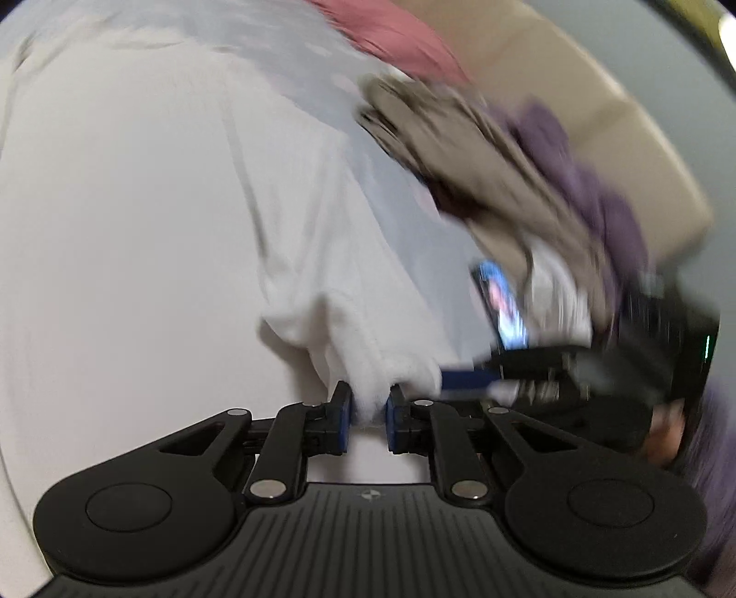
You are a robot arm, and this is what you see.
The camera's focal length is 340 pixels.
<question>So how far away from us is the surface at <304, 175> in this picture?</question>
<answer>It's 30.6 cm away.</answer>
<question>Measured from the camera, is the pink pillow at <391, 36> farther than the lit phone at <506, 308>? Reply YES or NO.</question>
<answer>YES</answer>
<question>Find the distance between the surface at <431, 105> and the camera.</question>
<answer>Approximately 50.5 cm.</answer>
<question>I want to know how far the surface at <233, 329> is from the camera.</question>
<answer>It's 18.9 cm away.</answer>
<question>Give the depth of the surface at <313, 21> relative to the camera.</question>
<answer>It's roughly 69.2 cm from the lens.</answer>
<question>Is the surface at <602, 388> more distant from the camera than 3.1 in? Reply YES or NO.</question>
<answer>YES</answer>
